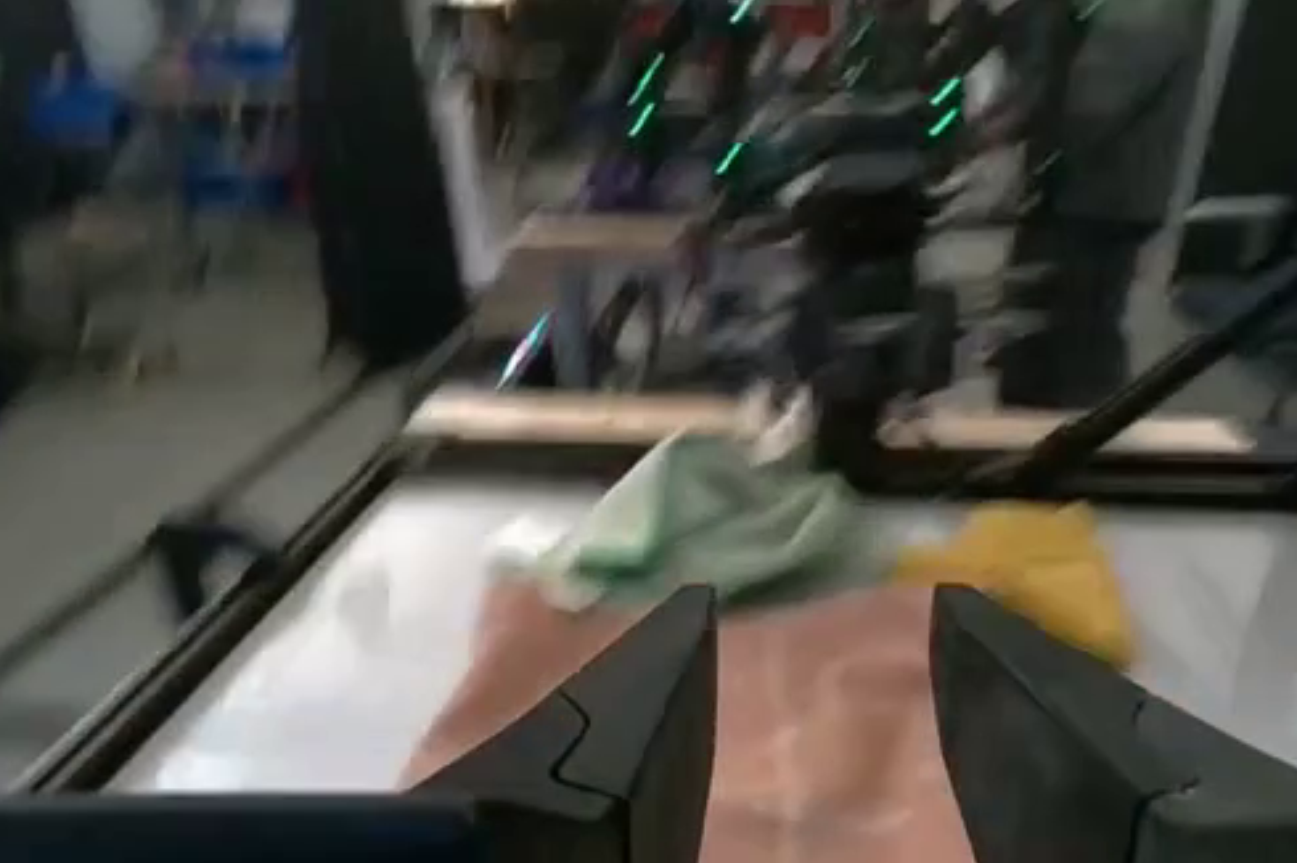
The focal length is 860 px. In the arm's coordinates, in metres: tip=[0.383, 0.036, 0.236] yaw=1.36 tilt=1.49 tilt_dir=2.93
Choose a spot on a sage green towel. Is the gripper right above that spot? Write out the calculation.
Sage green towel: at (729, 522)
Going straight down, the gripper lands: below the image
Offset right in the image ~ -0.030 m
Offset up in the image ~ 0.372 m
Image right, in the arm's axes = (cos(yaw), sin(yaw)) = (cos(1.36), sin(1.36)) = (0.209, 0.978)
Image up, in the arm's axes = (-sin(yaw), cos(yaw)) = (-0.978, 0.209)
Move = offset right * image right + offset up * image up = -0.030 * (0.209, 0.978) + 0.372 * (-0.978, 0.209) = (-0.370, 0.048) m
Target = tip + move = (0.383, 0.036) + (-0.370, 0.048) = (0.013, 0.084) m
Length of the move = sqrt((-0.370)**2 + 0.048**2) = 0.373 m
Lined up (within 0.02 m)? 0.373 >= 0.02, so no
